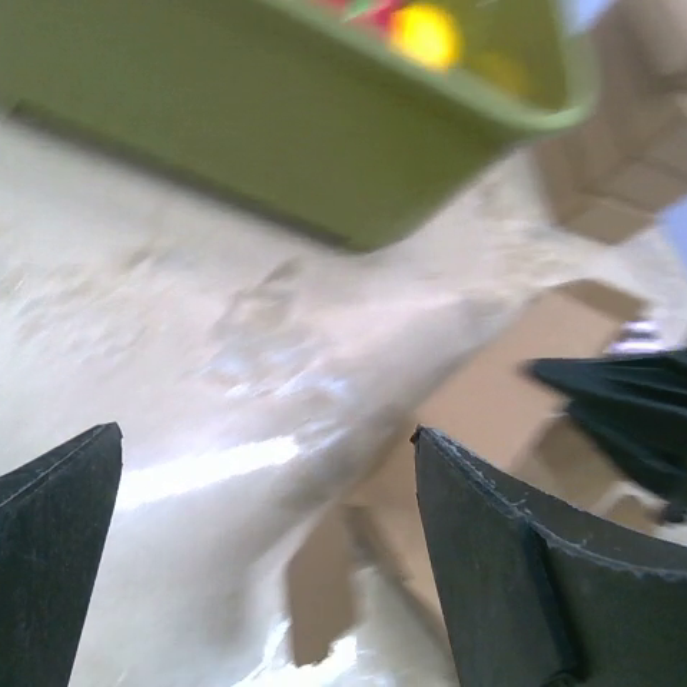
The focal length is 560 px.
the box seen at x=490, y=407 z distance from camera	279 millimeters.
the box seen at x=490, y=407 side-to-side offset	Right: 106 millimeters.
